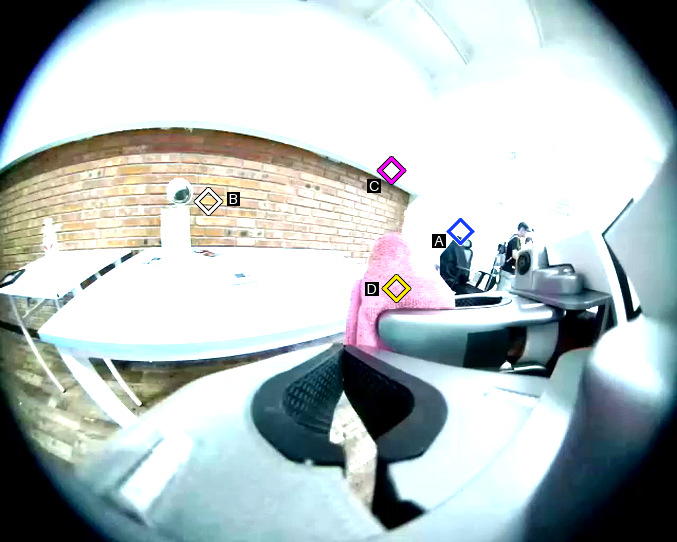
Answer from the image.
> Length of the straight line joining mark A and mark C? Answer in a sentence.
Mark C lies at a distance from mark A of about 214.4 centimetres.
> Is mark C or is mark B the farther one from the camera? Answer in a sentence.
When mark C and mark B are compared by camera distance, the farther is mark C.
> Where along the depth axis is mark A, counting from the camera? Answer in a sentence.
The camera is separated from mark A by 242.9 centimetres.
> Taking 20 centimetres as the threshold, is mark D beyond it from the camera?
no
